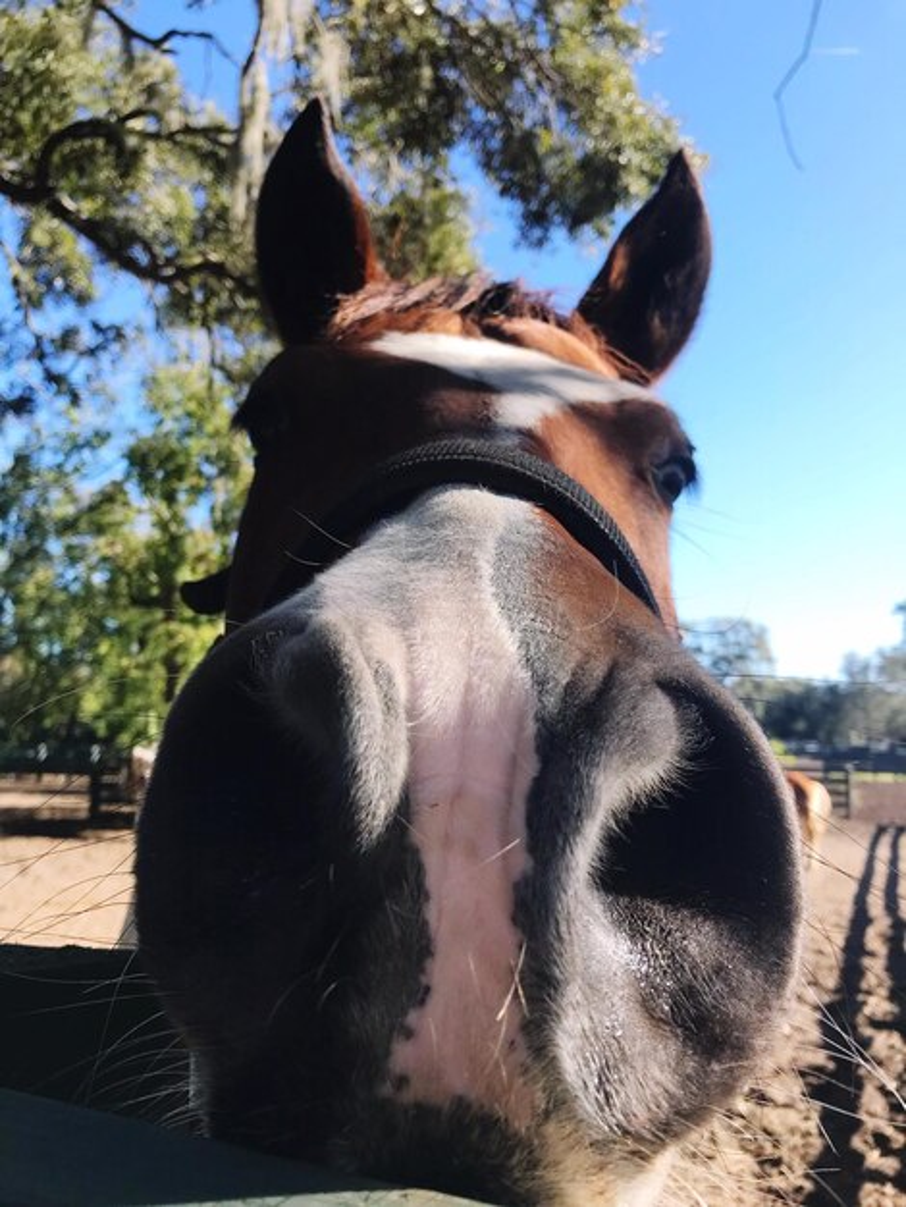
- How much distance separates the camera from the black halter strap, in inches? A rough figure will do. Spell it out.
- twenty-two inches
